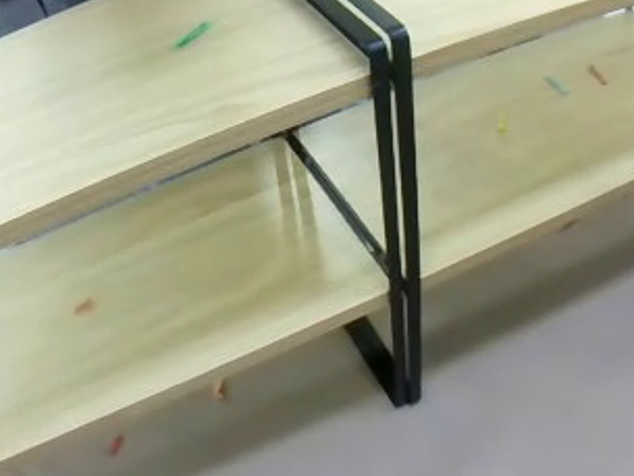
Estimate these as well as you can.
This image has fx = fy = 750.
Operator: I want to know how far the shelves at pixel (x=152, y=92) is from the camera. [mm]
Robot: 401 millimeters
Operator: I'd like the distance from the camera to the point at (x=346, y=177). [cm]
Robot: 60.2 centimeters
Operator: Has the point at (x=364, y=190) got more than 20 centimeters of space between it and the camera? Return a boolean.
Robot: True
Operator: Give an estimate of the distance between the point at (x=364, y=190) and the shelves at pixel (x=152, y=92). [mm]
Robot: 231 millimeters
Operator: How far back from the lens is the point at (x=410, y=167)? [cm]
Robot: 43.6 centimeters
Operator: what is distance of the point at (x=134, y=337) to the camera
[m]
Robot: 0.519 meters
